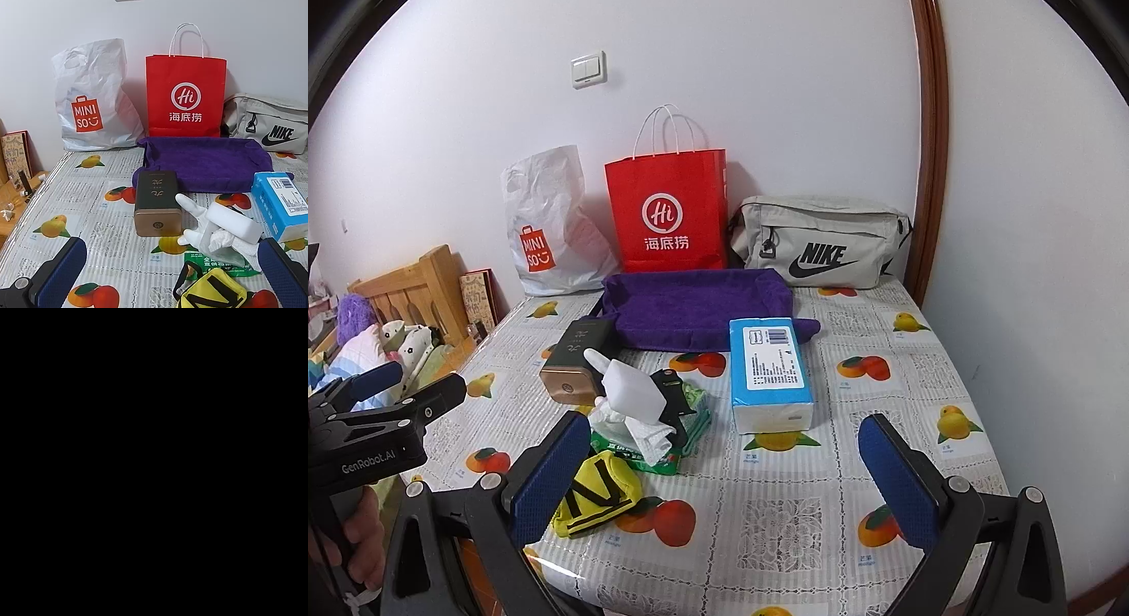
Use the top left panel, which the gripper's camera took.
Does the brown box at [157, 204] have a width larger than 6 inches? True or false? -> False.
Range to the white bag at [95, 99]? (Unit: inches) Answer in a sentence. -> The white bag at [95, 99] lies at roughly 18.7 inches from the camera.
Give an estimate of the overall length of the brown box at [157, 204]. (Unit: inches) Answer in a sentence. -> The object referred to as the brown box at [157, 204] is roughly 5.2 inches long.
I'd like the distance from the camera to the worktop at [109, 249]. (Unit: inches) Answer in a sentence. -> The image puts the worktop at [109, 249] at a depth of 13.2 inches.
